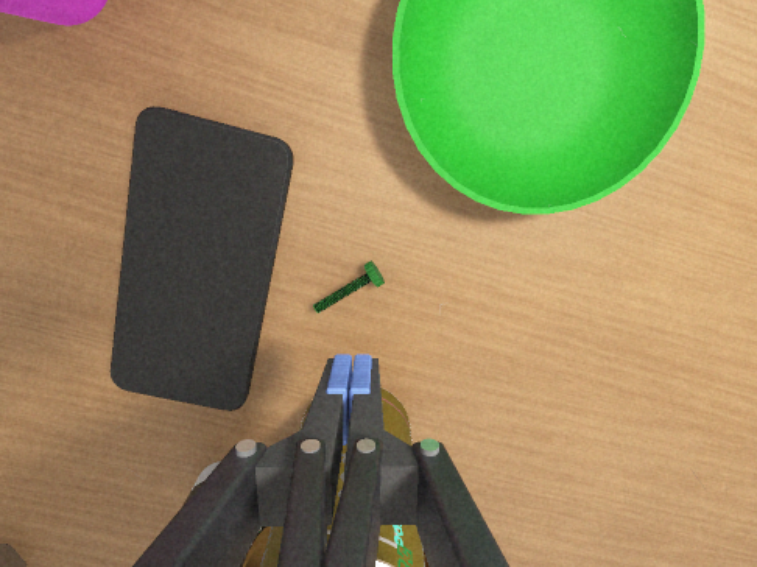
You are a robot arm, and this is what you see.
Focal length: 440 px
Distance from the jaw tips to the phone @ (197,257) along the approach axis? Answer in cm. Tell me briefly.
Measured along the approach axis, the fingertips are short of the phone @ (197,257) by 8.8cm.

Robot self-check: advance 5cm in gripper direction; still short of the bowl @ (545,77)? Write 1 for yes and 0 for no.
1

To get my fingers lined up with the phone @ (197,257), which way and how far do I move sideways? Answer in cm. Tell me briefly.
Laterally, the phone @ (197,257) lies away from the gripper tips by 8.7cm left.

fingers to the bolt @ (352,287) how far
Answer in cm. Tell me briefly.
The gap between the jaw tips and the bolt @ (352,287) is about 8.7cm.

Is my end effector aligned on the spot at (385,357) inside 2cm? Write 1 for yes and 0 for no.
0

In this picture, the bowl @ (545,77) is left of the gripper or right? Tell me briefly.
To grasp the bowl @ (545,77), the jaws have to slide right.

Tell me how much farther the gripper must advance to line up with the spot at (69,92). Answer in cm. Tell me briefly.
Along the gripper's pointing direction, the spot at (69,92) lies ahead of the fingertips by 9.6cm.

